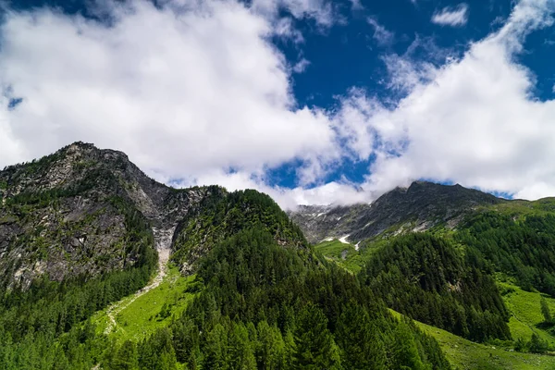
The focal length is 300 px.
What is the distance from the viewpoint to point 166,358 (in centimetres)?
7944

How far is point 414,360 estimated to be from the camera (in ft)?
198

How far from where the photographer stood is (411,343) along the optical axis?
207 feet

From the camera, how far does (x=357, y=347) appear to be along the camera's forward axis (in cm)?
5775

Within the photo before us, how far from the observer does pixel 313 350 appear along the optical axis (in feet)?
177

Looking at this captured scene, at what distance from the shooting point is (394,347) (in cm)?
7300

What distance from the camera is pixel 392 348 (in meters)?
75.0

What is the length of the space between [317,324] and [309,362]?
20.9 feet

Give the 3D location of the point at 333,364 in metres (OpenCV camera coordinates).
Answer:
(10.68, 34.33, 56.41)

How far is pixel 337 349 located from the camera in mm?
74375

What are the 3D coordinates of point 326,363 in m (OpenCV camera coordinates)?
(8.66, 31.94, 52.75)

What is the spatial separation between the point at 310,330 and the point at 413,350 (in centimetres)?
2456

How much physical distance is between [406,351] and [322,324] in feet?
71.0

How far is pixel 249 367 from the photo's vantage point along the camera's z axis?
7475 centimetres

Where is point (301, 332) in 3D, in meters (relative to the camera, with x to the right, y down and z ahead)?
(4.47, 27.98, 56.06)
